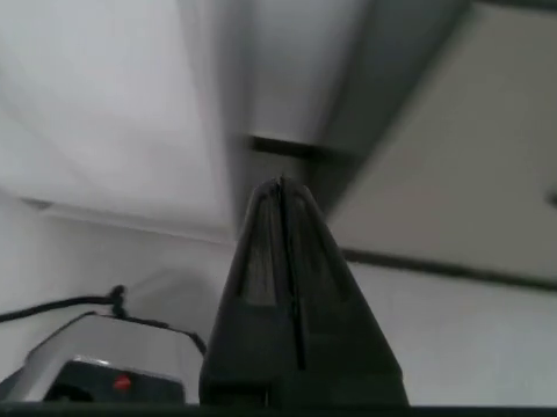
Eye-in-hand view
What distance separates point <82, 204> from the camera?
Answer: Approximately 35.5 inches.
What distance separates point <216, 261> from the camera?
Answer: Approximately 41.1 inches.
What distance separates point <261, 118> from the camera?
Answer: Approximately 40.9 inches.
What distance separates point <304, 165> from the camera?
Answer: Approximately 46.7 inches.
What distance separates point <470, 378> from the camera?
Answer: Approximately 41.5 inches.
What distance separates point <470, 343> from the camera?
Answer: Approximately 42.4 inches.
